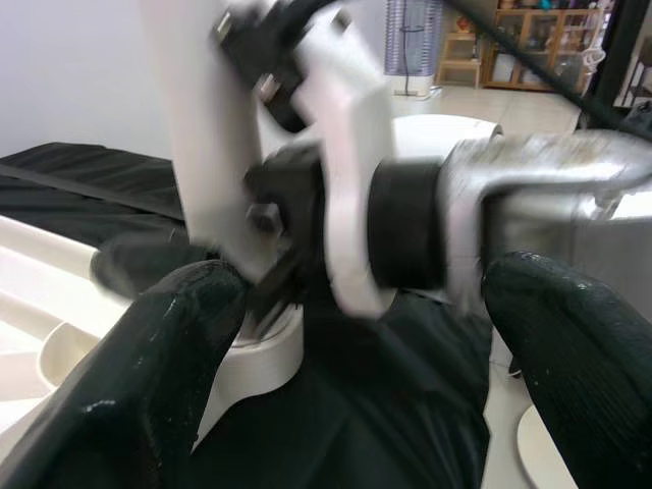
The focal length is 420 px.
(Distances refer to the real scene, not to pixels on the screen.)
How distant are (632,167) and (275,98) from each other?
9.2cm

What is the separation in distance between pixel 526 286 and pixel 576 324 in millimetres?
14

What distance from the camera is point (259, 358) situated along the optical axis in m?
0.185

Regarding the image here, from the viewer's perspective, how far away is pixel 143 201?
373mm

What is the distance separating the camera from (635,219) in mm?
96

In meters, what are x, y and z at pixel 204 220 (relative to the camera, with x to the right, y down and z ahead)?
(-0.047, -0.009, 0.155)

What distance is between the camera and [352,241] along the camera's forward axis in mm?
120

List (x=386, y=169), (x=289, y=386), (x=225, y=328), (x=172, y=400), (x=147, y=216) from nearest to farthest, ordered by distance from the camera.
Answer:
(x=172, y=400) < (x=225, y=328) < (x=386, y=169) < (x=289, y=386) < (x=147, y=216)

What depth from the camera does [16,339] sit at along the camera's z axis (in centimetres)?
21.3

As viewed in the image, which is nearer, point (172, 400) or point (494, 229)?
point (172, 400)

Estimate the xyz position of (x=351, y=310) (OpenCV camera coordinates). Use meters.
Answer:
(0.007, 0.021, 0.131)

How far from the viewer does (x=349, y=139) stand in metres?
0.109

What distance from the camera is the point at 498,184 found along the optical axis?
10.6cm

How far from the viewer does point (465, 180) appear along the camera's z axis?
0.362 ft

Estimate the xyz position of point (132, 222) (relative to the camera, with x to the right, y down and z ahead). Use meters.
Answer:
(-0.161, -0.017, 0.338)

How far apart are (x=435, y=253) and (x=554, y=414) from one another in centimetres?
5.4

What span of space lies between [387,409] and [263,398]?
6.2 cm

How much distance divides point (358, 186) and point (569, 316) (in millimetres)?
61

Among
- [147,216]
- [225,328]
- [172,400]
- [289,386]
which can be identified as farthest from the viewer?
[147,216]

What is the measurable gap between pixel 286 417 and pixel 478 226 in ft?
0.460

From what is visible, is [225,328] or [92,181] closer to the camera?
[225,328]

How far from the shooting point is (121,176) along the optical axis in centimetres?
43.0
